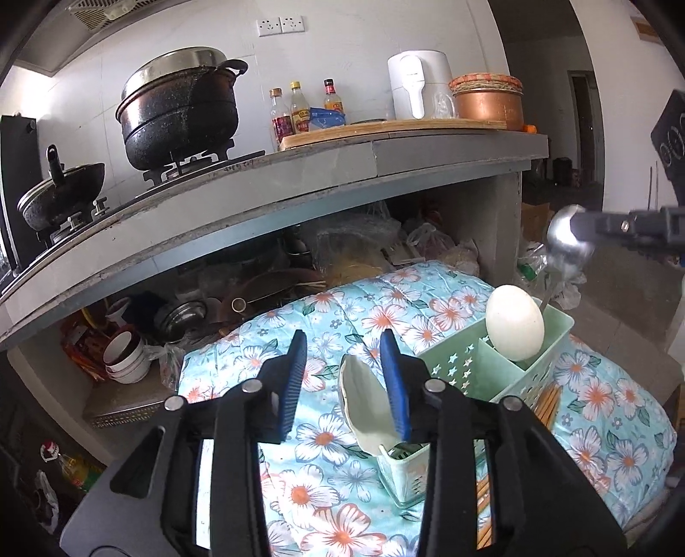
1. What distance separates the spot at pixel (196, 368) from the camera?
Options: 38.7 cm | 56.2 cm
38.7 cm
2. Camera distance of the spot at pixel (505, 150)?
Options: 47.1 cm | 12.4 cm | 30.2 cm | 19.3 cm
47.1 cm
3. From where this photo was taken, how far away is the spot at pixel (230, 91)?
Options: 20.3 cm | 42.7 cm
42.7 cm
4. Work out which of the spot at pixel (134, 354) and the spot at pixel (535, 91) is closer to the camera.
Options: the spot at pixel (535, 91) | the spot at pixel (134, 354)
the spot at pixel (134, 354)
